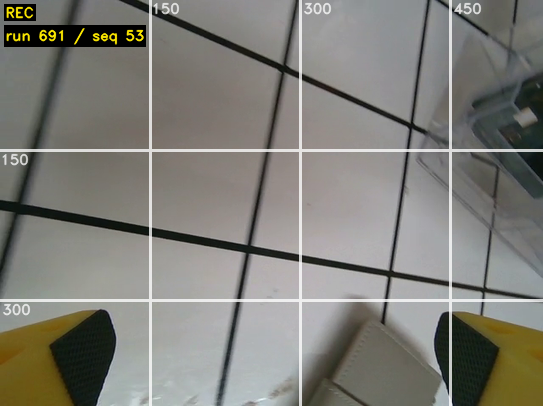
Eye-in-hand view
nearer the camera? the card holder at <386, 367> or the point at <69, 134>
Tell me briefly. Closer: the point at <69, 134>
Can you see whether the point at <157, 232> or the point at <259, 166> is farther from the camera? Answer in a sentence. The point at <259, 166> is deeper.
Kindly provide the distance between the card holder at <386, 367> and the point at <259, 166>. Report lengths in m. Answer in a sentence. I get 0.140 m.
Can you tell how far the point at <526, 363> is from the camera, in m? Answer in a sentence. It's 0.063 m away.
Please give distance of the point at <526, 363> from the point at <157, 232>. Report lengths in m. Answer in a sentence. I get 0.135 m.
